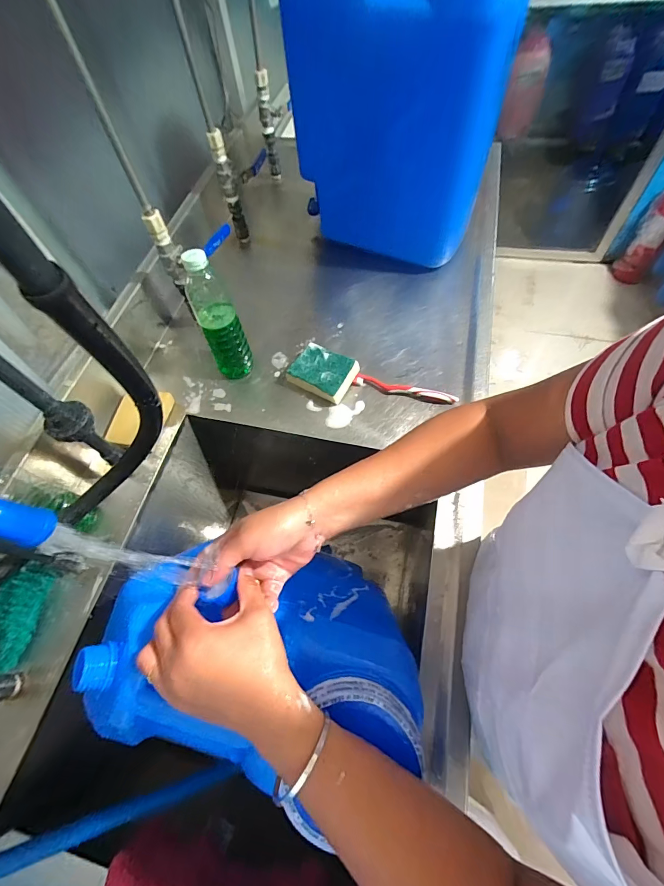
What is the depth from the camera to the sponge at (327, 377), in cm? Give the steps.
Edges: (294, 358), (351, 386)
True span parallel to the image plane ≈ 10.5 cm
Apparent span = √((351 - 294)² + (386 - 358)²) = 64 px
Focal length ≈ 370 px
Distance from the camera = focal length × true span / apparent span = 370 × 10.5 / 64 = 60.7 cm
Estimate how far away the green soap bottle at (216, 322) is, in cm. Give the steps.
Edges: (186, 250), (244, 377)
True span parallel to the image plane ≈ 21.5 cm
Apparent span = √((244 - 186)² + (377 - 250)²) = 140 px
Distance from the camera = focal length × true span / apparent span = 370 × 21.5 / 140 = 56.8 cm
